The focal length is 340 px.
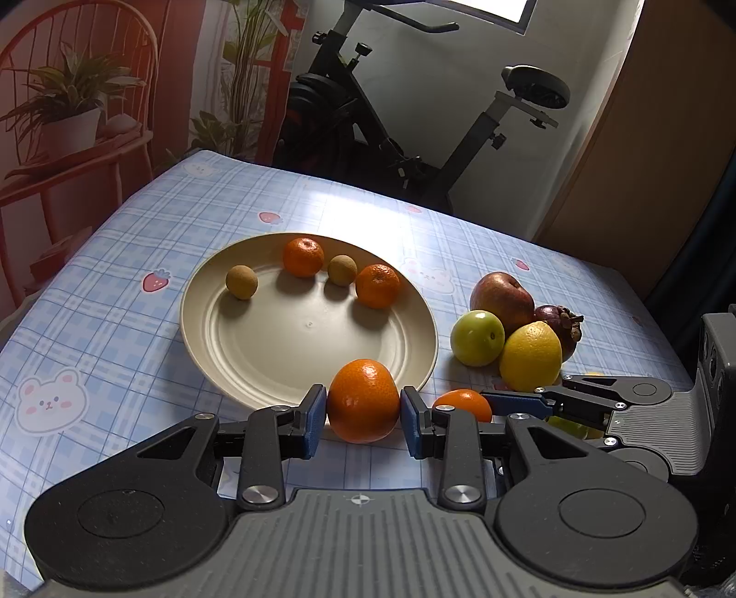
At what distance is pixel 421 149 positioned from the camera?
1.248m

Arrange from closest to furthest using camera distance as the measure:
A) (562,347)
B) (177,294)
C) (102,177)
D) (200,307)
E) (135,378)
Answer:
(135,378) → (200,307) → (177,294) → (562,347) → (102,177)

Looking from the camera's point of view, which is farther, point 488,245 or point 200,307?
point 488,245

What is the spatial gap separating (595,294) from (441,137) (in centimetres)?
96.8

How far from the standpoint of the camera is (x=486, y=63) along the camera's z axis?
0.941 metres

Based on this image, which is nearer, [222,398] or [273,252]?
[222,398]

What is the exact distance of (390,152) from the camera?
84.6 cm

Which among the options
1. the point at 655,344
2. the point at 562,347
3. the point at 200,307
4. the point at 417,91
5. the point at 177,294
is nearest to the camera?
the point at 200,307

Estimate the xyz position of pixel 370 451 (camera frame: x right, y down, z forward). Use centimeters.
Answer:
(0.5, 9.0, 21.0)

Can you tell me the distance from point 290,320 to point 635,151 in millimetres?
719

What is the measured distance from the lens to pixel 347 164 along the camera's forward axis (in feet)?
3.708

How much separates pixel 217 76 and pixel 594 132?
889 millimetres

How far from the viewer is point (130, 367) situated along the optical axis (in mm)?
200

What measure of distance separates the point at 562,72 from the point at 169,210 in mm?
1299

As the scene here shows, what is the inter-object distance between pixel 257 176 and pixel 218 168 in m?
0.067

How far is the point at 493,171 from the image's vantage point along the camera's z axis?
1.187 metres

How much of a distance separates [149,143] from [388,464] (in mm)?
833

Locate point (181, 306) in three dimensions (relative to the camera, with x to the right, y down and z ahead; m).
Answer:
(-0.125, -0.004, 0.216)

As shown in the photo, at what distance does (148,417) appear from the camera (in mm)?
181

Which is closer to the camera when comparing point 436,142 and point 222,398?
point 222,398

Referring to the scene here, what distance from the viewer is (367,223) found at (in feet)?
1.382

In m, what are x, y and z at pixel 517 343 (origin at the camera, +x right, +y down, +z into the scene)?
(0.128, 0.025, 0.263)

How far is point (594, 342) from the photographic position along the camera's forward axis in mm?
373
